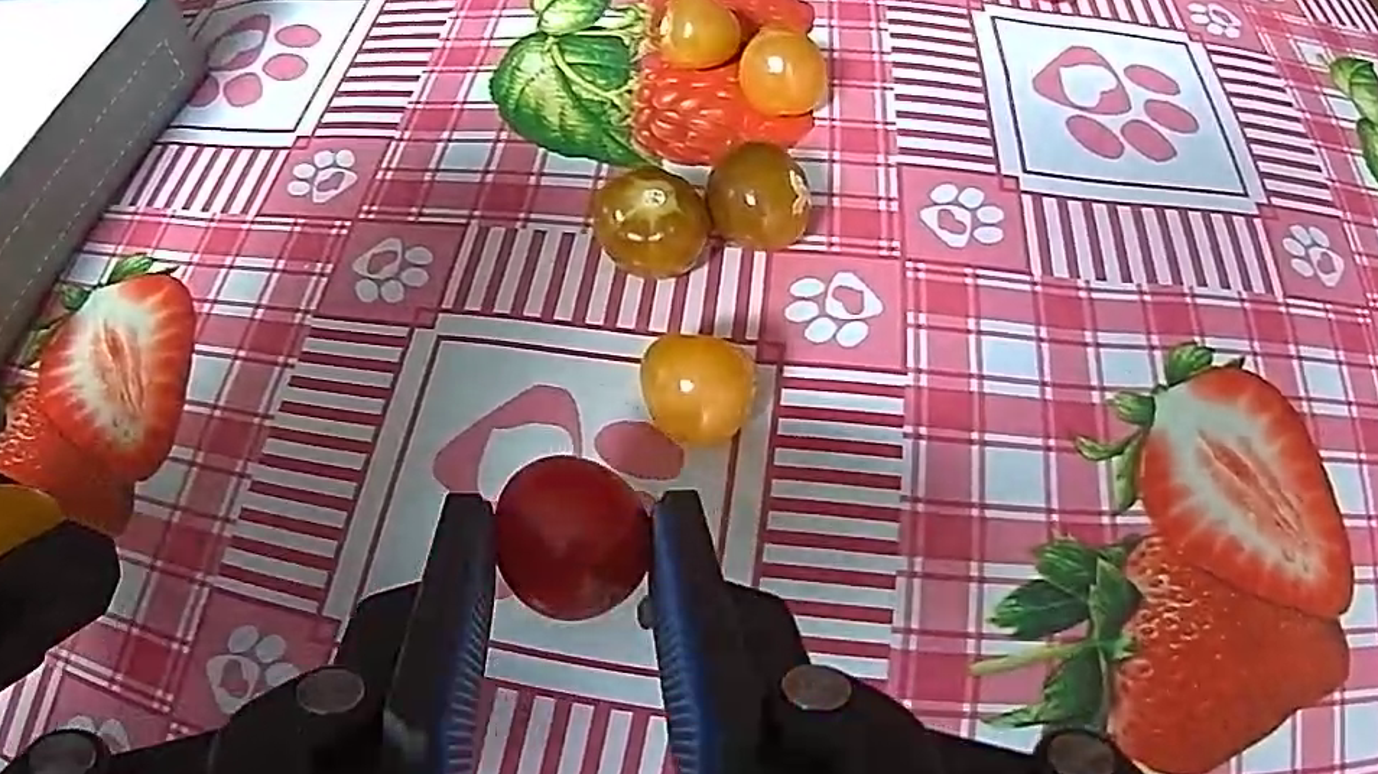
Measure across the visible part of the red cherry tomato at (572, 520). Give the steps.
Actual span: about 2.3 cm
Edge pixels: (572, 457), (572, 620)
Span in pixels = 620 - 457 = 163 px
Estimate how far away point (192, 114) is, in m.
0.245
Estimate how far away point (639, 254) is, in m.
0.176
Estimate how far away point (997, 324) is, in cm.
16.7
